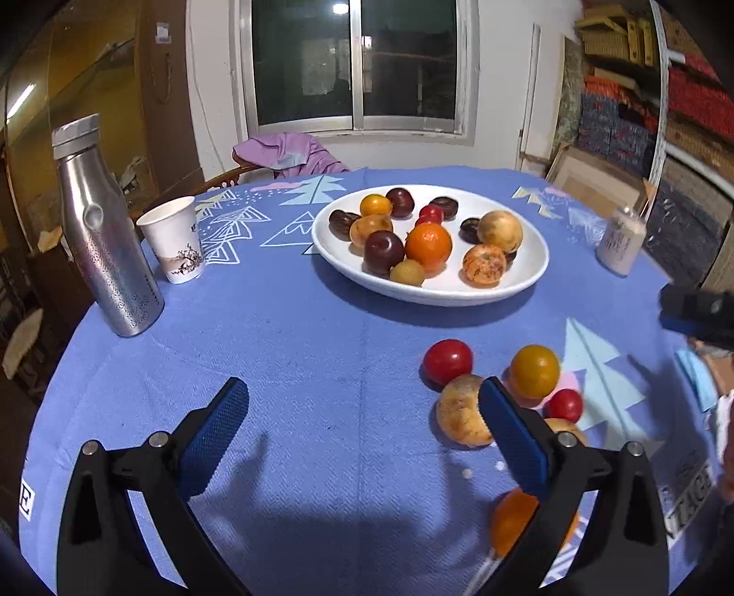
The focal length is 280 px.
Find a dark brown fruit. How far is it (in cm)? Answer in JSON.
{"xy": [383, 247], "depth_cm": 24.0}
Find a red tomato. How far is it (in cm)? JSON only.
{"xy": [449, 359], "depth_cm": 16.7}
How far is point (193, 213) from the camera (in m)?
0.261
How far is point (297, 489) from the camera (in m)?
0.130
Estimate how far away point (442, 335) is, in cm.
21.6
